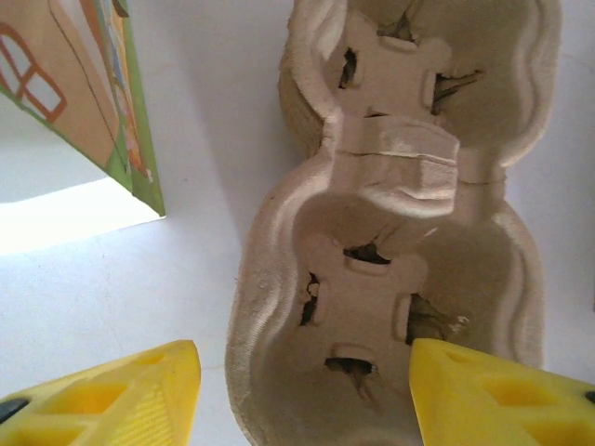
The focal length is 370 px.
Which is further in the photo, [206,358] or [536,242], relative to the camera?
[536,242]

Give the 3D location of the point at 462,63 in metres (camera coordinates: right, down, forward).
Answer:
(0.078, -0.075, 0.172)

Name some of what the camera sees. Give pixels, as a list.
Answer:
- printed paper bag (94,93)

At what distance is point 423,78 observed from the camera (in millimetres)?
180

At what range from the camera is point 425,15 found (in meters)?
0.172

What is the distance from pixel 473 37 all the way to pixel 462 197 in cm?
8.4

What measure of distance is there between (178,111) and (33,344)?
0.133 metres

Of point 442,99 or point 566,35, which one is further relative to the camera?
point 566,35

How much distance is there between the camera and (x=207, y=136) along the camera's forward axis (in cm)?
19.7

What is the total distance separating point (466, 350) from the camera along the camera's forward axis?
0.266 ft

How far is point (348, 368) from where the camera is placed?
14.6cm

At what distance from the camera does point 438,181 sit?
128 mm

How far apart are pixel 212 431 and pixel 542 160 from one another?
253mm

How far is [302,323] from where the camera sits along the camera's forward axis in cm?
14.8

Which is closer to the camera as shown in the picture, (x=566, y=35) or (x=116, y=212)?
(x=116, y=212)

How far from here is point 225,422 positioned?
0.180 meters

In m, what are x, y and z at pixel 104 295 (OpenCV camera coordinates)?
(-0.094, 0.036, 0.177)
